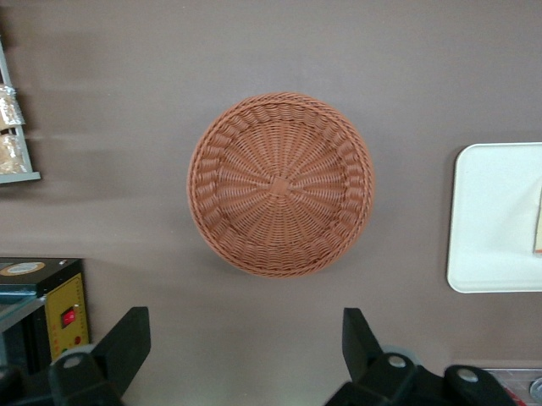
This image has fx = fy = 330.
The tray at pixel 490,219 appears at a camera distance of 56.9 centimetres.
The spot at pixel 263,58 and the tray at pixel 490,219 are 47.6 centimetres apart.
Looking through the camera, the spot at pixel 329,347 is about 62.5 centimetres away.
The direct distance between the spot at pixel 329,347 and the spot at pixel 466,161 works out to 41.3 centimetres.
The range from the camera to the spot at pixel 135,370 is 13.1 centimetres.
Straight-line distance, the spot at pixel 168,244 to the spot at pixel 204,79: 29.2 centimetres.
The 3D distance between the spot at pixel 183,244 and the spot at pixel 135,370 comes to 47.5 centimetres.
